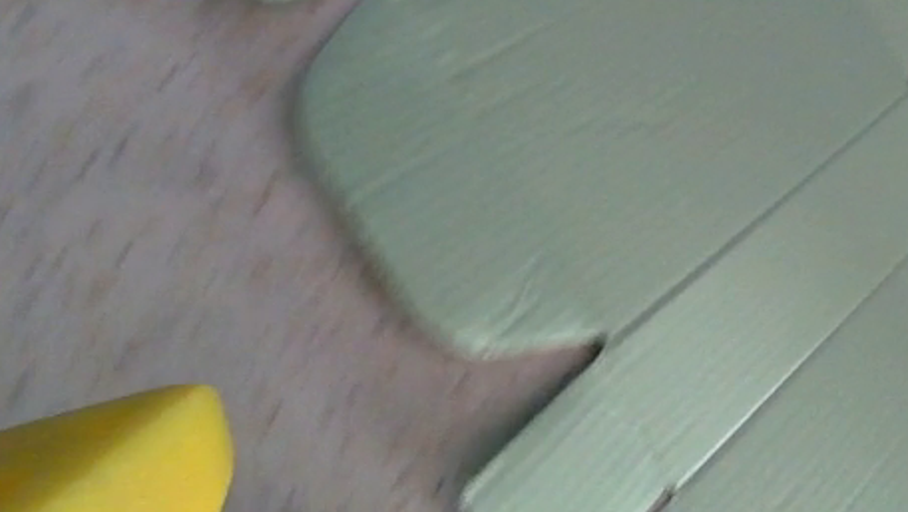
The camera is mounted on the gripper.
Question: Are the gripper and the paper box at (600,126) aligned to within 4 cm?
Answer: yes

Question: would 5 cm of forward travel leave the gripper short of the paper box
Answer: yes

